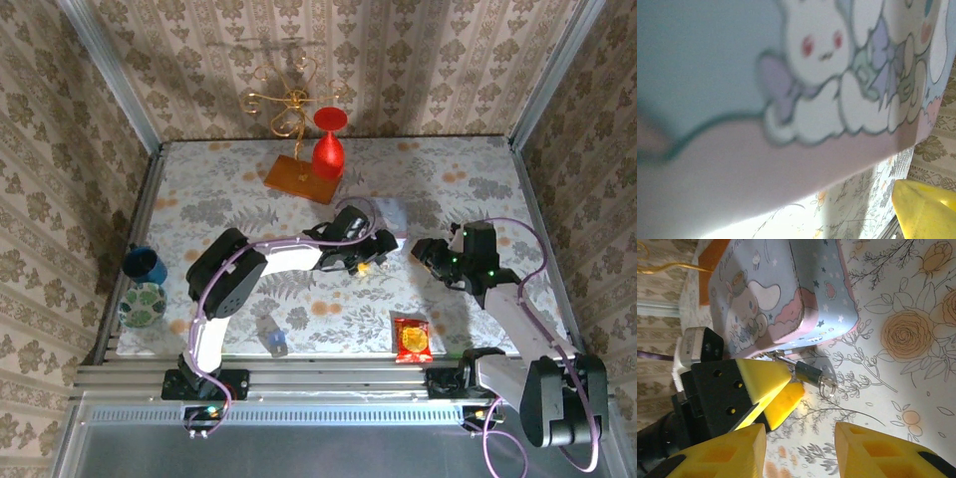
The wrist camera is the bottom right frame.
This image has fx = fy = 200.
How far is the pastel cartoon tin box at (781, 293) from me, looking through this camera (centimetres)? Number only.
14.7
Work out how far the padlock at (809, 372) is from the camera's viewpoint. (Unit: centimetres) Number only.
20.6
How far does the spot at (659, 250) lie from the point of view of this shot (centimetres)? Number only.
55.8
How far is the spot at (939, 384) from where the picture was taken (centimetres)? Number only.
13.7
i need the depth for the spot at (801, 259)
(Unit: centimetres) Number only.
14.0
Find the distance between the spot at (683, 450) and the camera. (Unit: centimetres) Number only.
6.7
